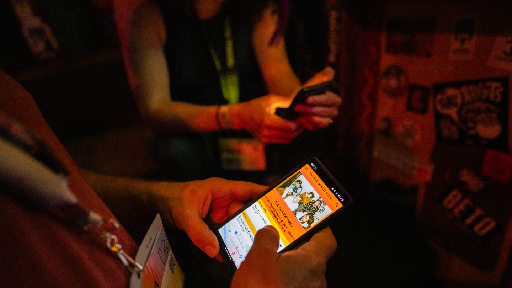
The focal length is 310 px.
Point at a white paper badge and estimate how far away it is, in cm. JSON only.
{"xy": [242, 154], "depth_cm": 73.4}
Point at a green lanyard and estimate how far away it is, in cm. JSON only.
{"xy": [230, 68], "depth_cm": 79.7}
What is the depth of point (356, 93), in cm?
107.7
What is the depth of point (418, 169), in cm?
99.2
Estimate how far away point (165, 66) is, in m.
0.740
